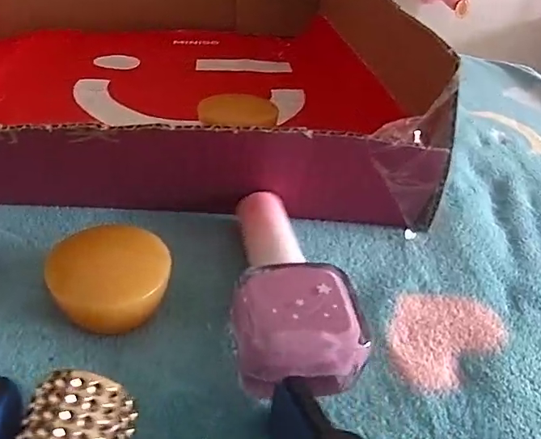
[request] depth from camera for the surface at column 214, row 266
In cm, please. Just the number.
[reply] 16.6
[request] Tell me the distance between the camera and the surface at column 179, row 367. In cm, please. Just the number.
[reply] 13.0
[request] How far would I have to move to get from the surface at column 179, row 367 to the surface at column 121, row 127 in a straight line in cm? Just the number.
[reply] 7.8
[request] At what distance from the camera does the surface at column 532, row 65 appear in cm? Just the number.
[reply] 124.1
